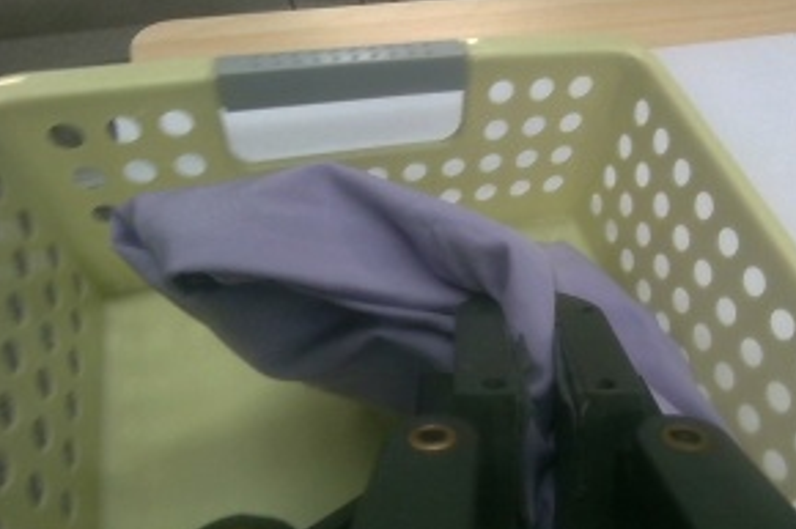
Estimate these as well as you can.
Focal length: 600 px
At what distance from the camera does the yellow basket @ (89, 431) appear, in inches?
7.2 in
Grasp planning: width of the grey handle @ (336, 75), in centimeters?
1.4 cm
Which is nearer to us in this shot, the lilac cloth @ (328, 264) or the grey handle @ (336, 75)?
the lilac cloth
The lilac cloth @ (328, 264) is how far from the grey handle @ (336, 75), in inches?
3.9 in
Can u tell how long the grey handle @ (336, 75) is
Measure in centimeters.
7.6 cm
